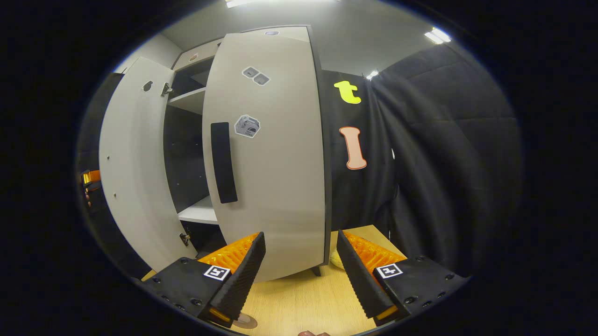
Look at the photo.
Operator: I want to know how far the point at (x=397, y=224) is from the camera. Tell me briefly.
Robot: Roughly 809 millimetres.
Operator: Estimate depth: the point at (x=397, y=158). Answer in a sentence.
Robot: That's 867 millimetres.
Operator: Along the optical axis, what's the offset from the point at (x=174, y=194) to the point at (x=332, y=72)? Answer in a sentence.
Robot: My estimate is 616 millimetres.
Operator: Depth of the point at (x=323, y=241) from the viewer? Tell me briefly.
Robot: 373 millimetres, roughly.
Operator: Tell me the distance between the camera and the point at (x=414, y=160). Answer in a sentence.
Robot: Its depth is about 715 millimetres.
Operator: How far does the point at (x=258, y=174) lie from the point of view of this shot? Tell me briefly.
Robot: Around 296 millimetres.
